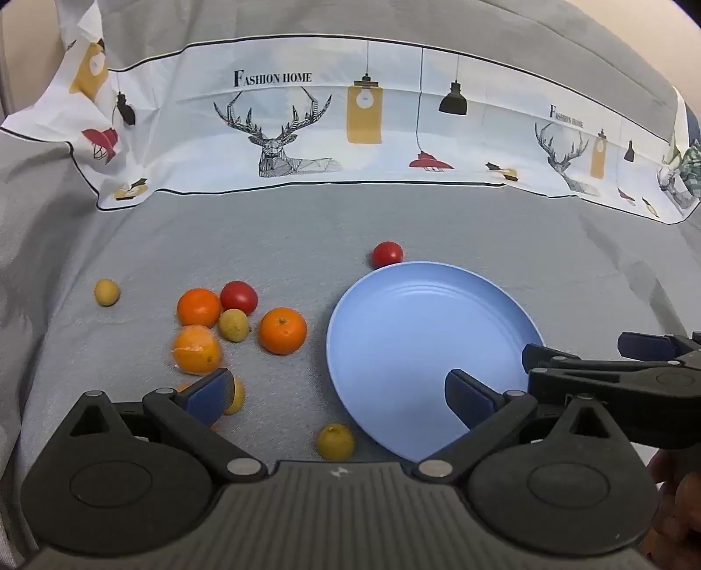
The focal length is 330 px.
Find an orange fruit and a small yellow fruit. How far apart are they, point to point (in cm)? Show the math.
Orange fruit: pixel (283, 327), depth ≈ 25.2 cm
Small yellow fruit: pixel (105, 287), depth ≈ 26.0 cm
Gap across the image ≈ 19.0 cm
Depth gap = 26.0 − 25.2 = 0.8 cm
Straight-line distance = √(gap across the image² + depth gap²) = √(19.0² + 0.8²) = 19.0 cm
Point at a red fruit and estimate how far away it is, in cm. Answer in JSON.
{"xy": [237, 293], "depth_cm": 27.4}
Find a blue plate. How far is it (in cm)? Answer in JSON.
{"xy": [412, 321], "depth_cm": 29.7}
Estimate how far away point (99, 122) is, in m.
0.31
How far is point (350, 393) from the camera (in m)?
0.24
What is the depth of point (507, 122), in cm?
54.0
